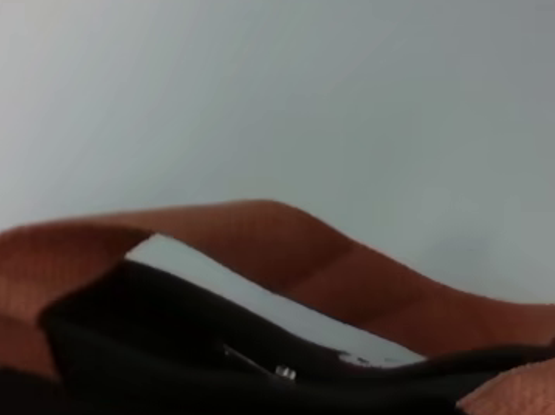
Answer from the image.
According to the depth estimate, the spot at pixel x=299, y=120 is 18.4 in from the camera.
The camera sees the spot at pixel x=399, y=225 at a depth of 16.6 in.
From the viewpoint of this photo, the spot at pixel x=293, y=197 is 17.6 in away.
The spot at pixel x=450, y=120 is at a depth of 17.2 in.
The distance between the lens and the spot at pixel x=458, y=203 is 16.3 in.
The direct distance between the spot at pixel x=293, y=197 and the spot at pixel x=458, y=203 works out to 3.1 in.
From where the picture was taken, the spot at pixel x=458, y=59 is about 17.7 in away.
